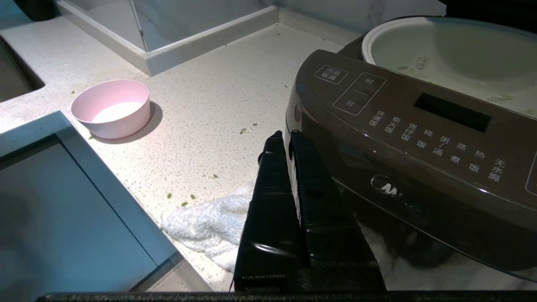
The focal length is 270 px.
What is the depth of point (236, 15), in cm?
67.4
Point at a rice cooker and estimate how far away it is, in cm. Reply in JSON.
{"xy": [416, 120], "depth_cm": 16.5}
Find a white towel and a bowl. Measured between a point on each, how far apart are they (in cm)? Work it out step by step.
White towel: pixel (204, 225), depth ~ 30.2 cm
Bowl: pixel (110, 110), depth ~ 47.9 cm
Gap across the image ~ 26.3 cm
Depth gap = 47.9 - 30.2 = 17.7 cm
Total distance = sqrt(gap across the image**2 + depth gap**2) = sqrt(26.3**2 + 17.7**2) = 31.7 cm
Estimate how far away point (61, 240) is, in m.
0.646
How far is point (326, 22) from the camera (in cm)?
69.4
